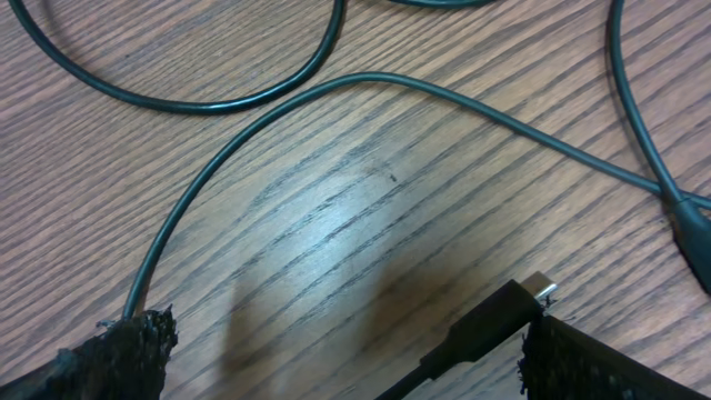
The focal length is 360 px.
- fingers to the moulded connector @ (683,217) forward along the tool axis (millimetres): 45
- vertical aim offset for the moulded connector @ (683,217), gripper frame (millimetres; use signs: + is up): 11
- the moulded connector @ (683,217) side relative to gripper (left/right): right
